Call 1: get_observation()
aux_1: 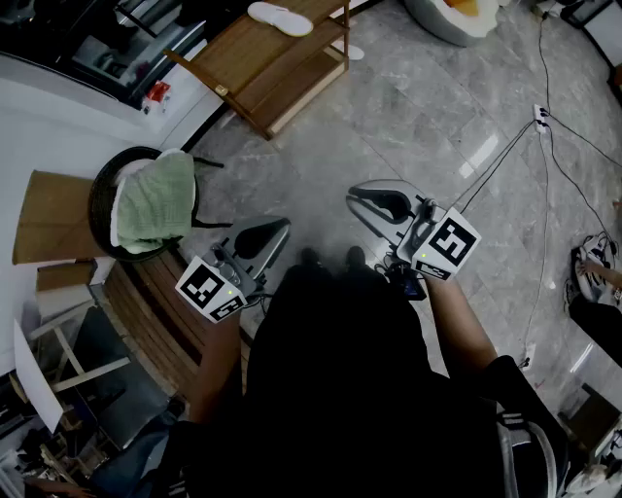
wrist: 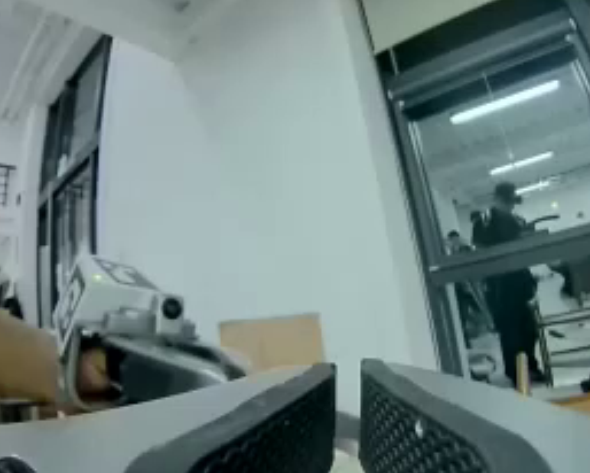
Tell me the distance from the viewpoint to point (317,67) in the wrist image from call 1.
1.37 m.

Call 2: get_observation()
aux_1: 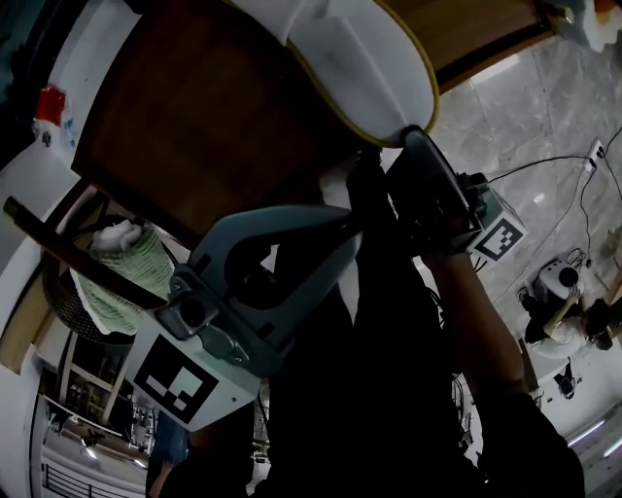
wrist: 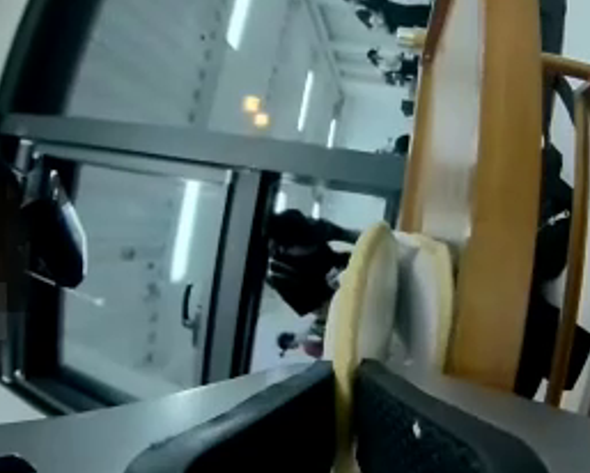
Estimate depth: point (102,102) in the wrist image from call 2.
2.52 m.

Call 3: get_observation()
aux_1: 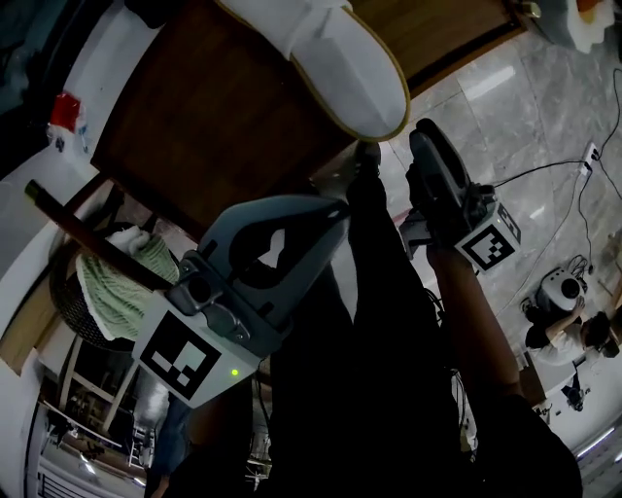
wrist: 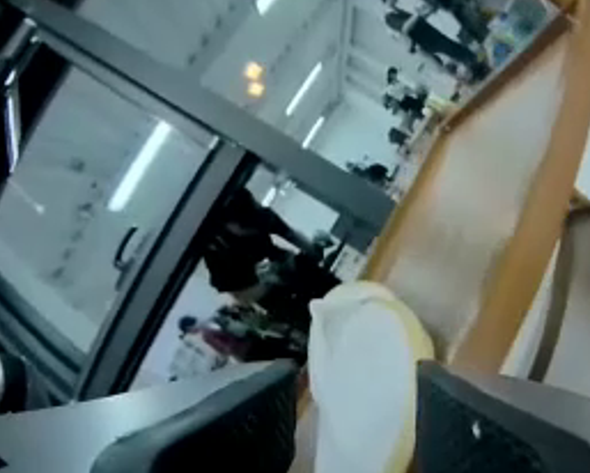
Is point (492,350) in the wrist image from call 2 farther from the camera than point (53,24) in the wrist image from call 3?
No.

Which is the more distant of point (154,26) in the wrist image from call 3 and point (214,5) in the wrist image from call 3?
Point (214,5) in the wrist image from call 3.

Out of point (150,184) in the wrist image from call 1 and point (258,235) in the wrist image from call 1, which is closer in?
Point (258,235) in the wrist image from call 1.

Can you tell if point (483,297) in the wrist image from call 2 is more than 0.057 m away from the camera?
Yes.

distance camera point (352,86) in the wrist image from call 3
5.07 m.

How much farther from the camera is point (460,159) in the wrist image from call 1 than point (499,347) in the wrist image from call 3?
1.22 m.

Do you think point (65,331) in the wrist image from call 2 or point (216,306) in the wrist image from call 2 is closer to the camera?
Point (216,306) in the wrist image from call 2.

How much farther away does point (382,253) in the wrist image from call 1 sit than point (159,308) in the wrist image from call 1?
0.89 m.

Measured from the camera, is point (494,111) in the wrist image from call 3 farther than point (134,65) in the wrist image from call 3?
No.

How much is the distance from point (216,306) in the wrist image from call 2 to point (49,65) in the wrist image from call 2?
1.37 m.

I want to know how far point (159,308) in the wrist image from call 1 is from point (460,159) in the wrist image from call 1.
1.40 m.

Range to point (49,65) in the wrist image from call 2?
1.31 m.

